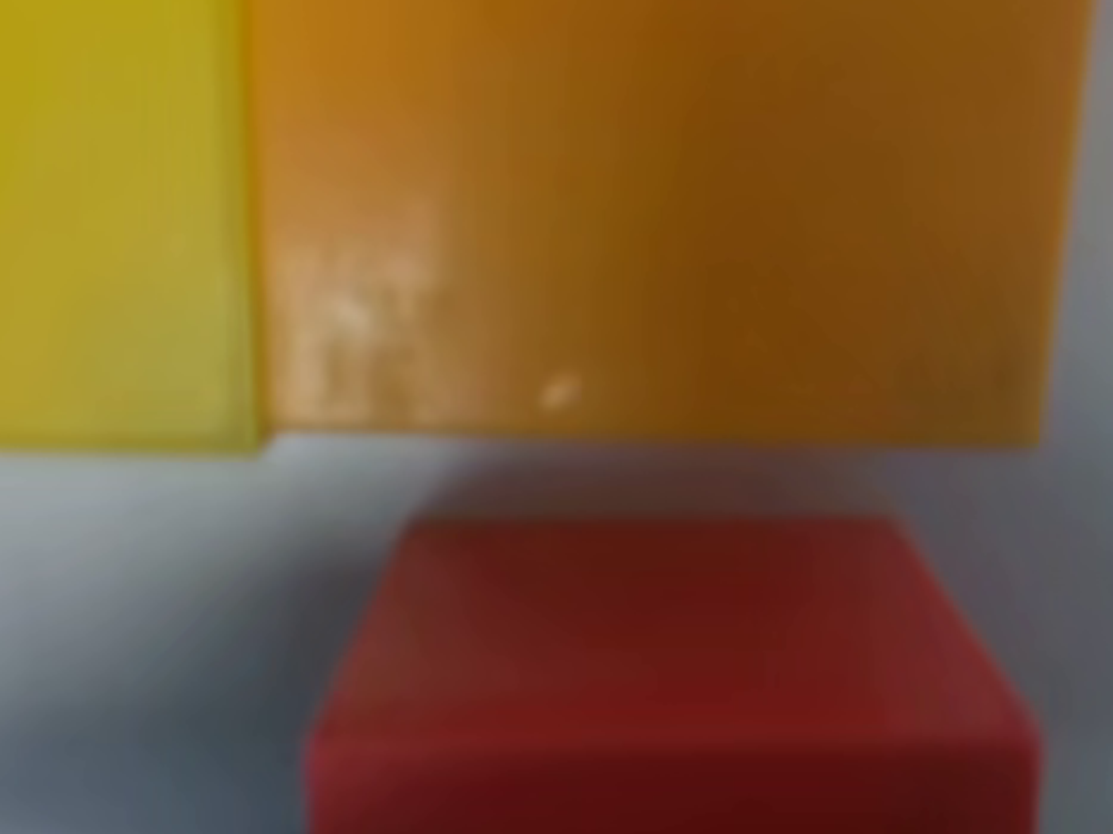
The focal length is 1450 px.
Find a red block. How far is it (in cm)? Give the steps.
Location: (673, 787)
Opposite edges: (308, 794), (1037, 794)
Apparent span = 1037 - 308 = 729 px
Real span ≈ 4.2 cm
Depth = focal length × real span / apparent span = 1450 × 4.2 / 729 = 8.4 cm
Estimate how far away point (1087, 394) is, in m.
0.108
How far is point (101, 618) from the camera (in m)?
0.114
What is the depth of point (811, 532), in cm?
11.0
